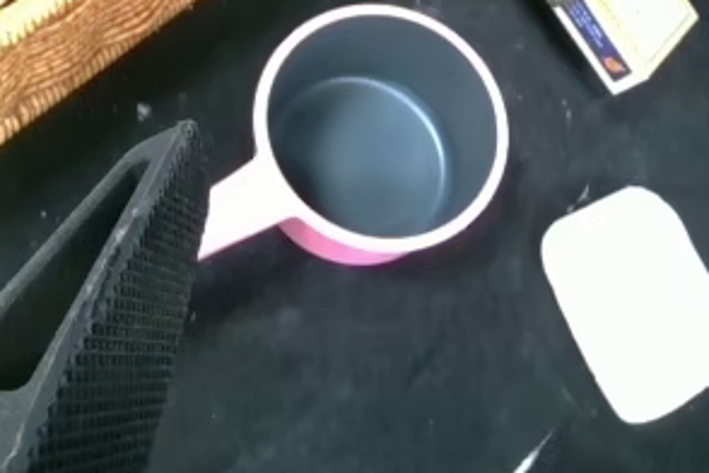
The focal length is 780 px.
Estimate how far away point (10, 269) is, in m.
0.265
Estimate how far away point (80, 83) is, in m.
0.286
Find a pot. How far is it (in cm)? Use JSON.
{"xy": [384, 138], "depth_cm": 31.1}
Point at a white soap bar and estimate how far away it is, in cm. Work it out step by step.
Position in the image: (640, 305)
Endpoints: (590, 203), (688, 400)
Apparent span = √((688 − 590)² + (400 − 203)²) = 220 px
Actual span ≈ 8.5 cm
Distance from the camera = focal length × actual span / apparent span = 780 × 8.5 / 220 = 30.1 cm
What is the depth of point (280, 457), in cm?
27.3
